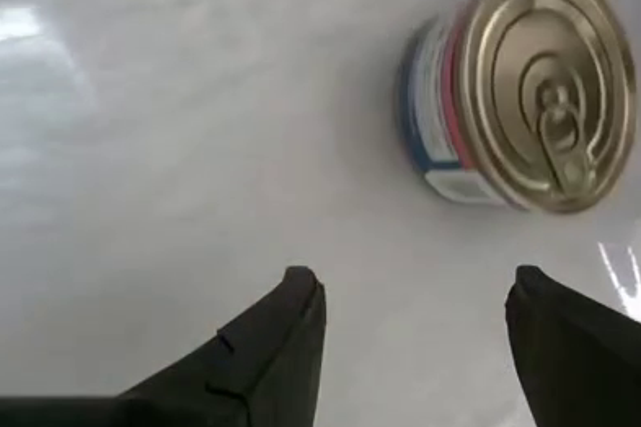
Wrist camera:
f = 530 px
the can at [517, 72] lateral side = right
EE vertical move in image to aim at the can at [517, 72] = up
